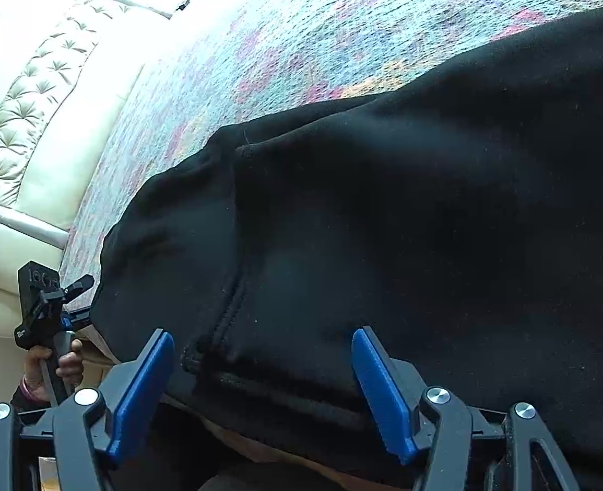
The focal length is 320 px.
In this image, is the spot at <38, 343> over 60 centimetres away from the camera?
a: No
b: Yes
a
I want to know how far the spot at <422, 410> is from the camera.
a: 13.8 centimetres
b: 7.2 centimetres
b
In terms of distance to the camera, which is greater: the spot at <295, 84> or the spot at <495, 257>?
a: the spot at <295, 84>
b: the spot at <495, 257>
a
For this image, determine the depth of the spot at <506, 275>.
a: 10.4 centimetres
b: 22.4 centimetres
a
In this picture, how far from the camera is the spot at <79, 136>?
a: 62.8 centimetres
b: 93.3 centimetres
b
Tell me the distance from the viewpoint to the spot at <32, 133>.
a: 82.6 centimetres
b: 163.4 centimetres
a
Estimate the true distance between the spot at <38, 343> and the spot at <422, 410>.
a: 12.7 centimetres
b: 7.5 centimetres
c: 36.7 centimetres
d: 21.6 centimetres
c
